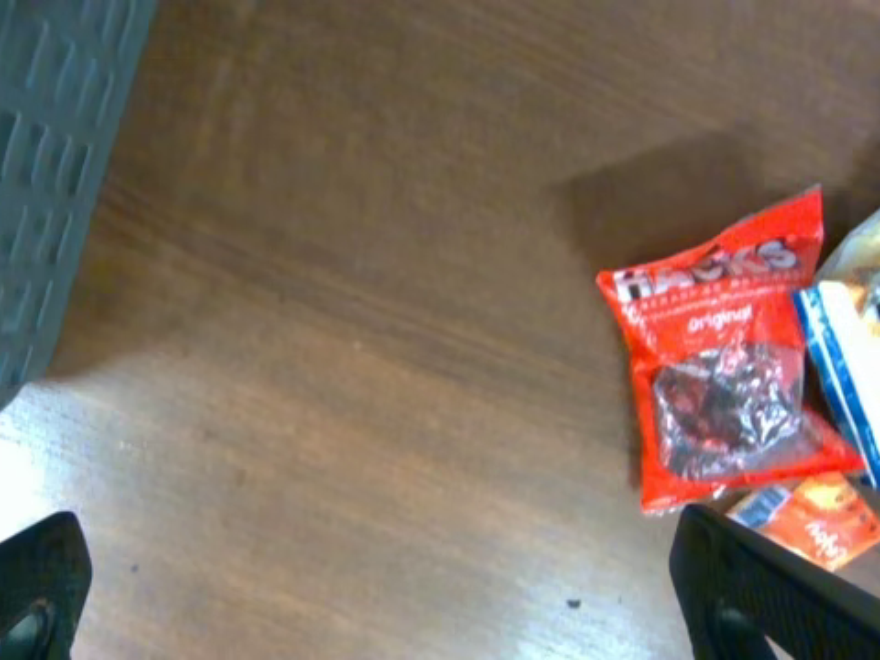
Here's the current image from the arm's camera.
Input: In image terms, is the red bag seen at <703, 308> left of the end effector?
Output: no
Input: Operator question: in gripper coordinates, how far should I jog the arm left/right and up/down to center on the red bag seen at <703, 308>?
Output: To line the gripper up with the red bag seen at <703, 308> in its own frame, it should move 163mm right and 51mm down.
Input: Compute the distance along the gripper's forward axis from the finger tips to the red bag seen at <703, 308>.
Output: To be level with the red bag seen at <703, 308>, the gripper must still advance 207mm.
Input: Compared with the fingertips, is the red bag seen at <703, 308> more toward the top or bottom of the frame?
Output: The red bag seen at <703, 308> is nearer the top of the frame than the fingertips.
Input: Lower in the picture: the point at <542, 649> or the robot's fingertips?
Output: The point at <542, 649> is lower in the picture.
